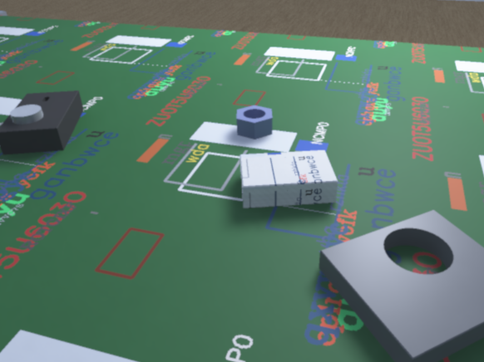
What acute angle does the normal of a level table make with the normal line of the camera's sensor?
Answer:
56 degrees
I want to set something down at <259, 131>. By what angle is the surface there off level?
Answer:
90 degrees
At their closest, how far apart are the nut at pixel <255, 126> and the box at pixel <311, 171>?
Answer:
0.06 meters
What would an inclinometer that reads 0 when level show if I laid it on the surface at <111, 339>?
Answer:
0 degrees
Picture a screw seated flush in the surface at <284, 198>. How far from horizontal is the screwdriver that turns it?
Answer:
0 degrees
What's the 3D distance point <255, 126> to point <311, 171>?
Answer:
0.09 meters
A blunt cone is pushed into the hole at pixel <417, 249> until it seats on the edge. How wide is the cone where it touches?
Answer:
0.04 meters
